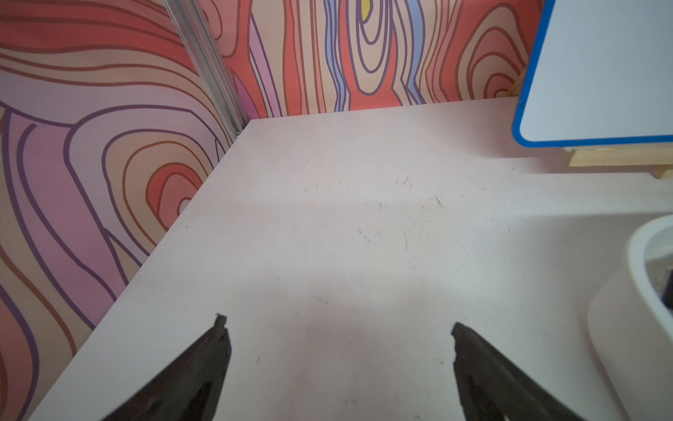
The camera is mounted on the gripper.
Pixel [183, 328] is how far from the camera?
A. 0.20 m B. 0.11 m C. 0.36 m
A.
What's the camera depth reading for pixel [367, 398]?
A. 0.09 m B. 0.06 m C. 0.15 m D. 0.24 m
C.
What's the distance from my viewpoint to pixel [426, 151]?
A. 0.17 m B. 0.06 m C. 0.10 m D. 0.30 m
D.
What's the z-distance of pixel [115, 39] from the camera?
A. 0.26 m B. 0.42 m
A.
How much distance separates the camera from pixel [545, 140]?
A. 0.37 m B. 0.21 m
B.
